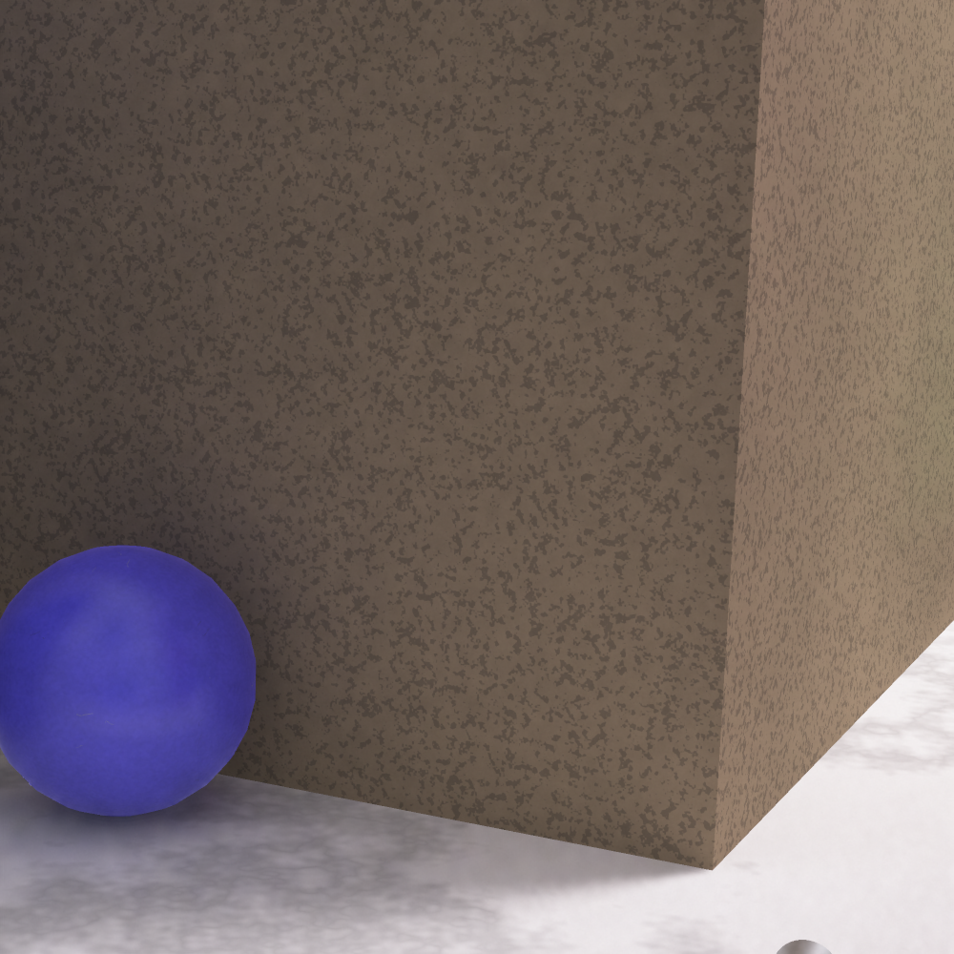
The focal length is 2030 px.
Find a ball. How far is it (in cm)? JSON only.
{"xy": [123, 680], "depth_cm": 30.2}
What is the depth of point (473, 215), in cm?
30.9
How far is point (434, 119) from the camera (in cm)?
31.0
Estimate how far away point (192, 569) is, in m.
0.320
